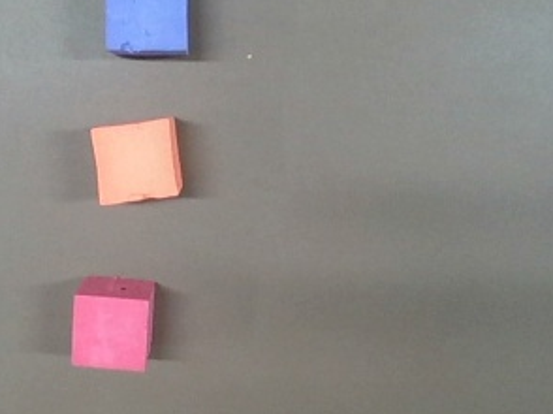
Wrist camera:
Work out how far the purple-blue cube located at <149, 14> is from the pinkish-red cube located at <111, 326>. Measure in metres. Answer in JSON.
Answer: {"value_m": 0.244}
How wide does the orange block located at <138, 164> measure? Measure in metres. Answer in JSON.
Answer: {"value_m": 0.066}
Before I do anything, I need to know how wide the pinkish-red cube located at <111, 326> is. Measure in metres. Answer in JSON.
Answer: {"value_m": 0.066}
